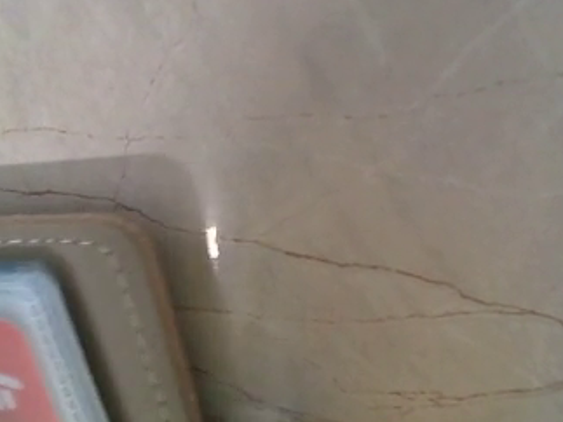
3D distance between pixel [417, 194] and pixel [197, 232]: 2.8 cm.
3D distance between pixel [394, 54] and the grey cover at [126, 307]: 4.4 cm.
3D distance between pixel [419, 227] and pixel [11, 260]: 5.2 cm.
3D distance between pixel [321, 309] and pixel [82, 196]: 3.4 cm.
